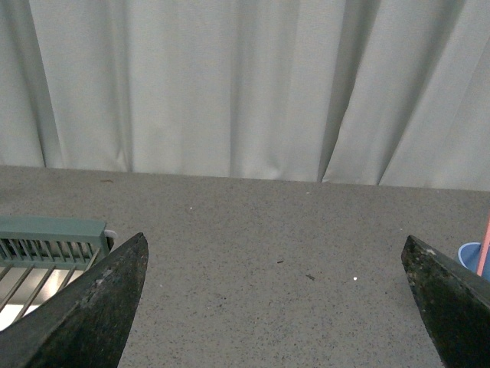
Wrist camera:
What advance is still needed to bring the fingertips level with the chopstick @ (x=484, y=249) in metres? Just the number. 0.181
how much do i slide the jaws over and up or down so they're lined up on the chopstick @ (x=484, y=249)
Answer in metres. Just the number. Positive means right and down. 0.259, 0.162
